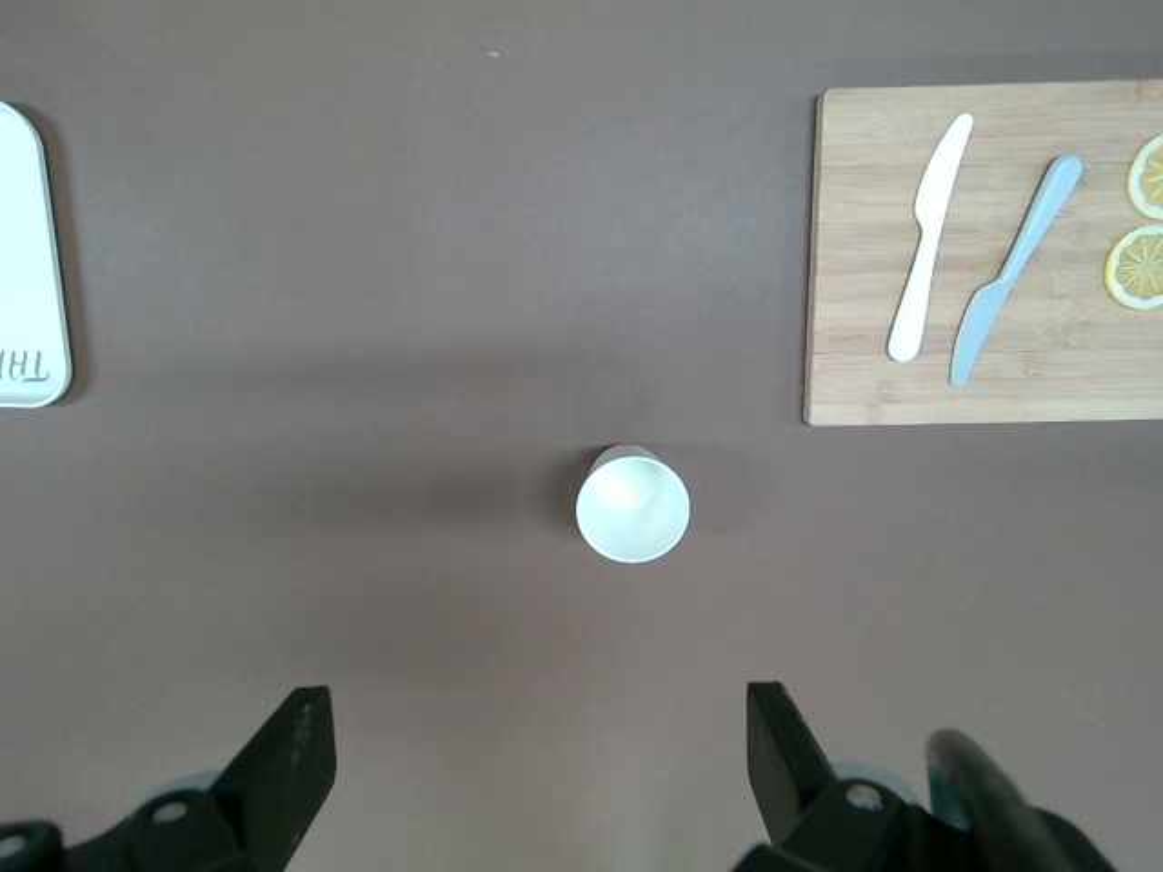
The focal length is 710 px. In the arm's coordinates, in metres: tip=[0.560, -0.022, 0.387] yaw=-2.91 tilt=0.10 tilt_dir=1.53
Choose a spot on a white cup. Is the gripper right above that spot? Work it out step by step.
White cup: pixel (631, 500)
Spot straight below the gripper: (579, 410)
Offset right in the image ≈ 0.039 m
Offset up in the image ≈ -0.070 m
Image right, in the arm's axes = (cos(yaw), sin(yaw)) = (cos(-2.91), sin(-2.91)) = (-0.973, -0.230)
Image up, in the arm's axes = (-sin(yaw), cos(yaw)) = (0.230, -0.973)
Move = offset right × image right + offset up × image up = 0.039 × (-0.973, -0.230) + (-0.070) × (0.230, -0.973) = (-0.054, 0.059) m
Goal = tip + move = (0.560, -0.022) + (-0.054, 0.059) = (0.506, 0.037) m
Distance to move = √((-0.054)² + 0.059²) = 0.080 m
Lined up (within 0.02 m)? 0.080 ≥ 0.02, so no
